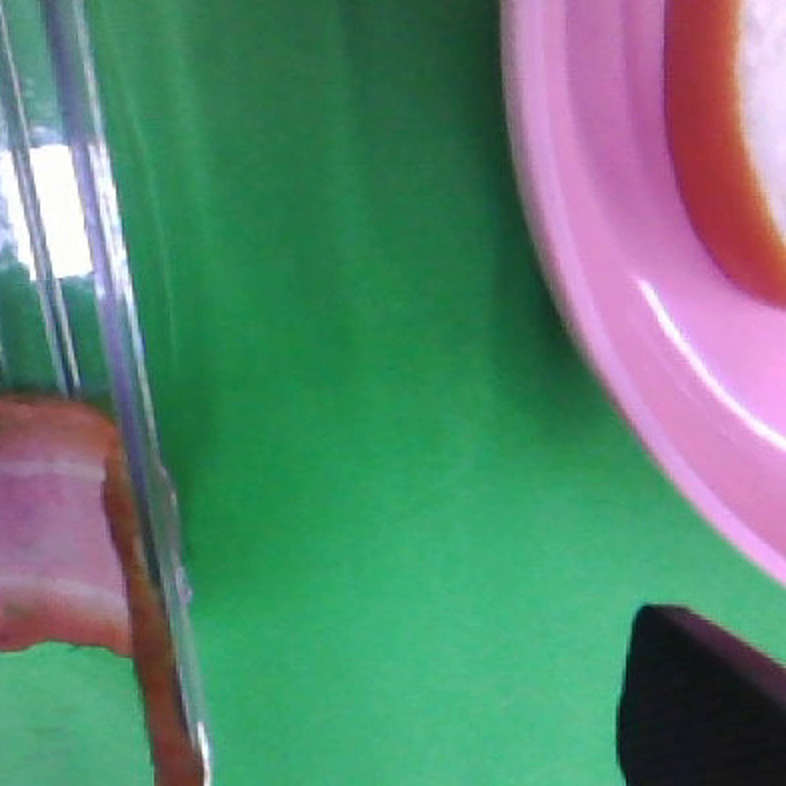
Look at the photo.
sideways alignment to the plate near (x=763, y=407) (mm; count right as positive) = 85
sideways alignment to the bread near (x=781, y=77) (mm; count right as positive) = 73
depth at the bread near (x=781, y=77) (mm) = 136
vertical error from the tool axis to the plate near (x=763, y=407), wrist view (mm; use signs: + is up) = 16
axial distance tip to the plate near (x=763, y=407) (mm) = 52
